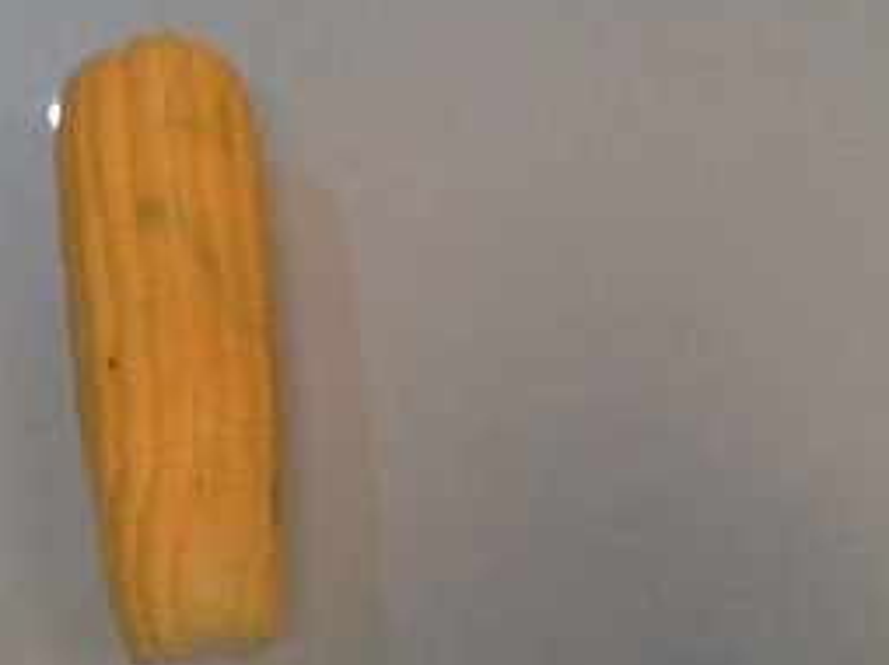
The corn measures 5 centimeters across.
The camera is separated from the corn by 31 centimeters.
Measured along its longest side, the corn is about 15 centimeters.
